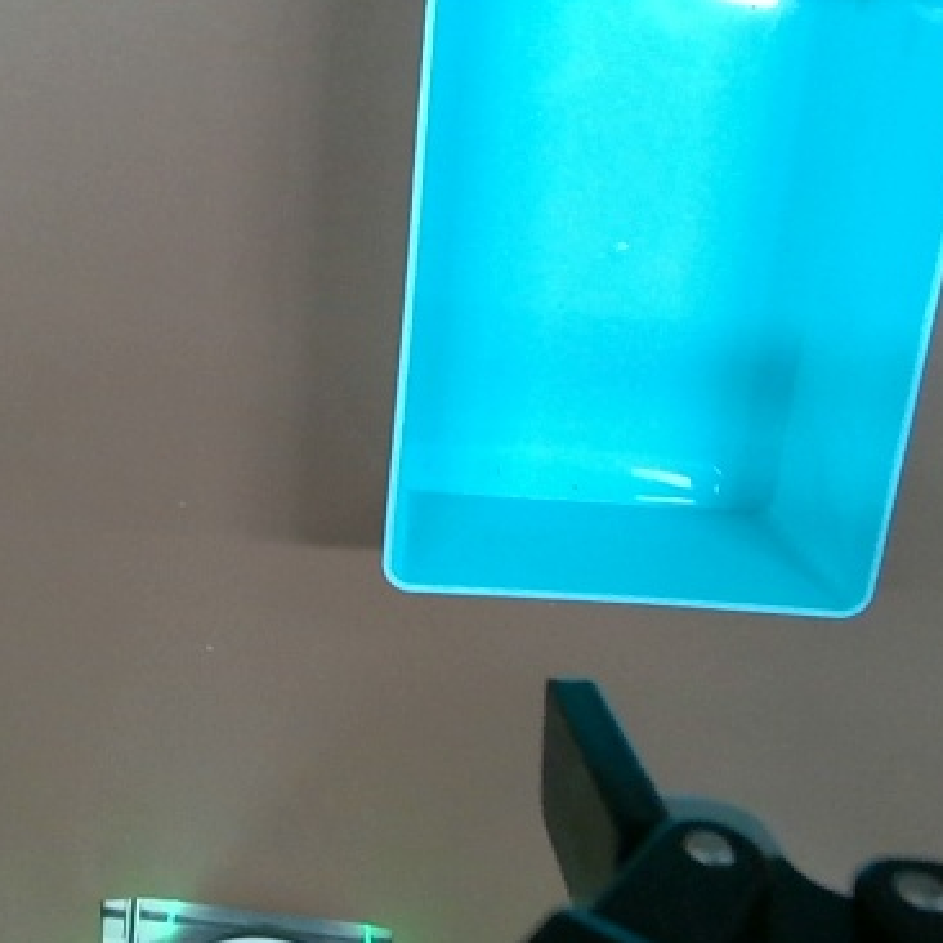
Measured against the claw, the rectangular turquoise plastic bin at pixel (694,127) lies right.
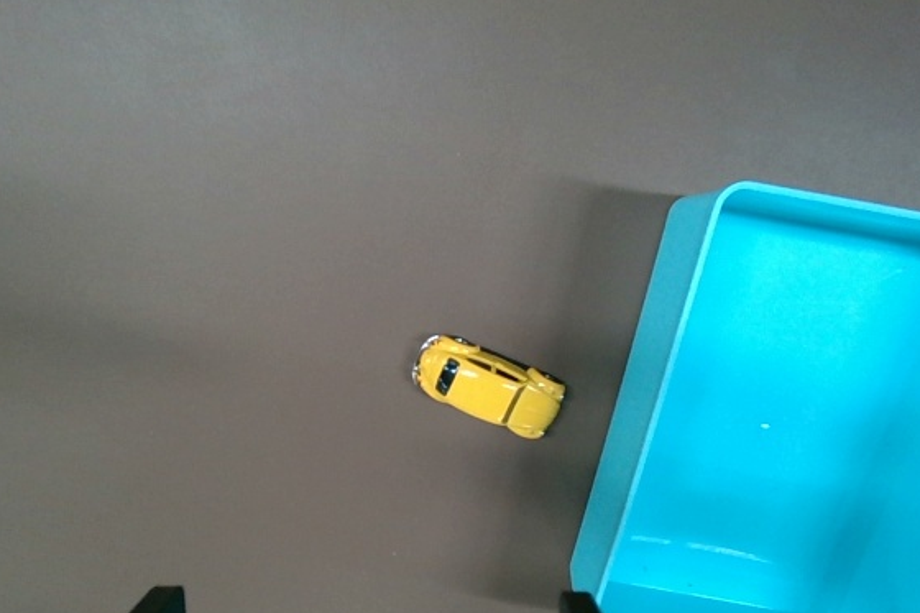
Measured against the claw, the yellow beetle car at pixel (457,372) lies right.
